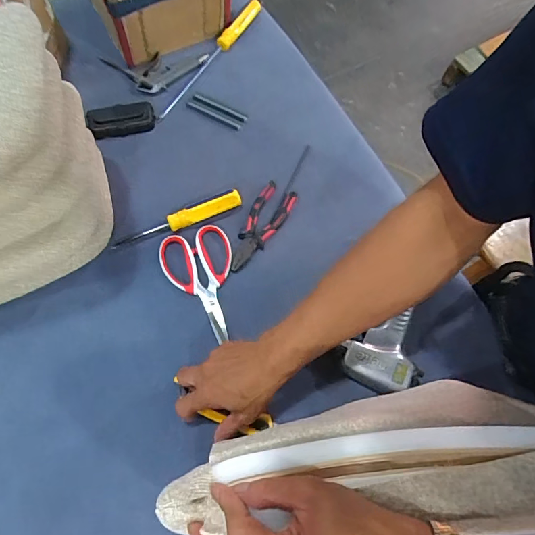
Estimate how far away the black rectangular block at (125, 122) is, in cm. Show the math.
Edge pixels: (87, 127), (154, 113)
Physical size across the line of sight ≈ 11.3 cm
Size in pixels = √((154 − 87)² + (127 − 113)²) = 68 px
Focal length ≈ 400 px
Distance from the camera = focal length × physical size ÷ size in pixels = 400 × 11.3 ÷ 68 = 66.5 cm
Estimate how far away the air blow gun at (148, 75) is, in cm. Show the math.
Edge pixels: (100, 61), (209, 57)
Physical size across the line of sight ≈ 19.1 cm
Size in pixels = √((209 − 100)² + (61 − 57)²) = 109 px
Distance from the camera = focal length × physical size ÷ size in pixels = 400 × 19.1 ÷ 109 = 70.1 cm
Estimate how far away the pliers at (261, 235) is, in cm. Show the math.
Edge pixels: (286, 192), (239, 270)
Physical size across the line of sight ≈ 13.6 cm
Size in pixels = √((286 − 239)² + (270 − 192)²) = 91 px
Distance from the camera = focal length × physical size ÷ size in pixels = 400 × 13.6 ÷ 91 = 59.8 cm
